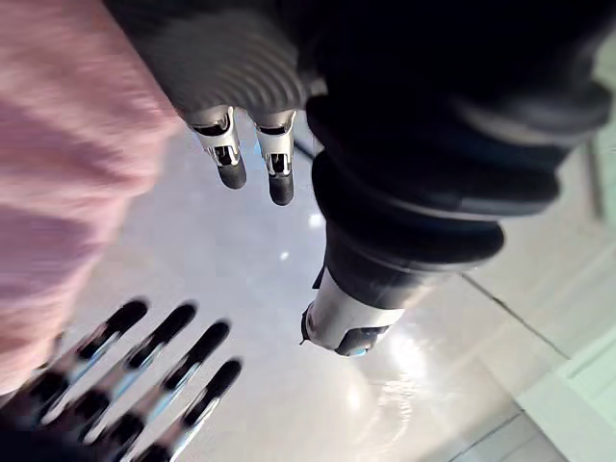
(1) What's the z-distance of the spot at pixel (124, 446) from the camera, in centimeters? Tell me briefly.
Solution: In this image, the depth of the spot at pixel (124, 446) is roughly 12.5 centimeters.
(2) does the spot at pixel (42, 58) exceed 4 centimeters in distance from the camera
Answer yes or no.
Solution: Yes.
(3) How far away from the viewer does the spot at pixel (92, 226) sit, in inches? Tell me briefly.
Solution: Looking through the camera, the spot at pixel (92, 226) is about 4.8 inches away.
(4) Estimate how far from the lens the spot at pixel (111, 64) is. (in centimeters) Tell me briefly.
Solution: Relative to the camera, the spot at pixel (111, 64) sits at a depth of 9.1 centimeters.
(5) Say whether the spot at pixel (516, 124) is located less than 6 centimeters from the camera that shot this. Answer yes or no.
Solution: Yes.
